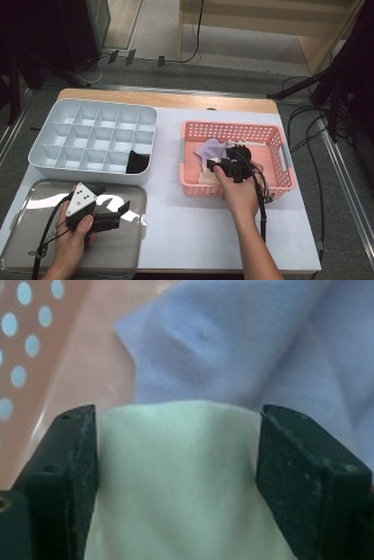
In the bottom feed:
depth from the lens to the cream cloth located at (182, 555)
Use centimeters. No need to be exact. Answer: It's roughly 10cm from the lens.
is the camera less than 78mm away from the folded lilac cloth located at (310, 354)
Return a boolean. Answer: false
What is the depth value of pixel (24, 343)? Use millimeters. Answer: About 157mm from the camera.
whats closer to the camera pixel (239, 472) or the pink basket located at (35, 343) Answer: Pixel (239, 472), it seems.
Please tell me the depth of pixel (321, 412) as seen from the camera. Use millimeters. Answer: Looks like 132mm.
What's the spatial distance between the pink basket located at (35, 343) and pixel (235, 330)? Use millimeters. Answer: About 87mm, straight-line.
